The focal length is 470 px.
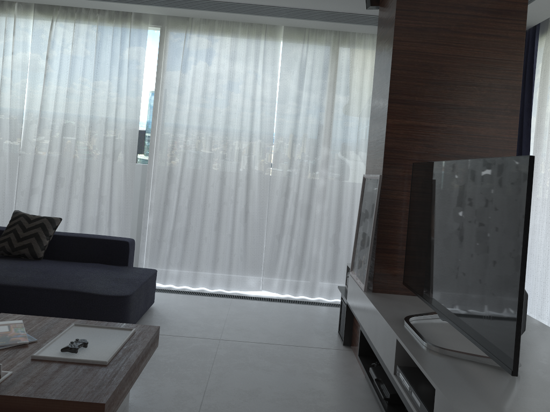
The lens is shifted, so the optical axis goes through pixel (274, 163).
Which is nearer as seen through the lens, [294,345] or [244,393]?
[244,393]

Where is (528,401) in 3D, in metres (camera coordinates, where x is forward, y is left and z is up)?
(1.52, -0.81, -0.76)

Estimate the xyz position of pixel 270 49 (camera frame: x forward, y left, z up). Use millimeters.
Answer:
(4530, 38, 1091)

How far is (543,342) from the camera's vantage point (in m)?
2.15

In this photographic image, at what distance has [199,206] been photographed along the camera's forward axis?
178 inches

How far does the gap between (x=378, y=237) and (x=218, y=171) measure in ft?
6.86

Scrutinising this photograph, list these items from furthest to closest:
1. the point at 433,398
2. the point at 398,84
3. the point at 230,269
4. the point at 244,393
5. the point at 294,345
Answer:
the point at 230,269
the point at 294,345
the point at 398,84
the point at 244,393
the point at 433,398

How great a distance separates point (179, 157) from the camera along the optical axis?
453cm

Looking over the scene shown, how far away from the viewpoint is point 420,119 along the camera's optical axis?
2840 mm

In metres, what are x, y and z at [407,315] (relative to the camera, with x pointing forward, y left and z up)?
(2.40, -0.67, -0.77)

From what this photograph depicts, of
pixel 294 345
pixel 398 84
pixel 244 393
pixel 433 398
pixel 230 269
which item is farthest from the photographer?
pixel 230 269

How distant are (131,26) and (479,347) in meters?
4.03

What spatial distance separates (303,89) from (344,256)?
165 cm

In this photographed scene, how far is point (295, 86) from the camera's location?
15.0ft

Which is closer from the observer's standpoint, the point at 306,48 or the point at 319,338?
the point at 319,338

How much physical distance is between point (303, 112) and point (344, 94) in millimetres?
421

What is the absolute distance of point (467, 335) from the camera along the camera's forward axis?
1.83m

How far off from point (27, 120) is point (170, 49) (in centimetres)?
153

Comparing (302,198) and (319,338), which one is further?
(302,198)

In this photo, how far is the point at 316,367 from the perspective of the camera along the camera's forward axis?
290 cm

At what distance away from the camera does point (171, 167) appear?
14.6 ft

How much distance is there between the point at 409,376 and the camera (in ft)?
6.35

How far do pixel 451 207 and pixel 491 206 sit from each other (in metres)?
0.37
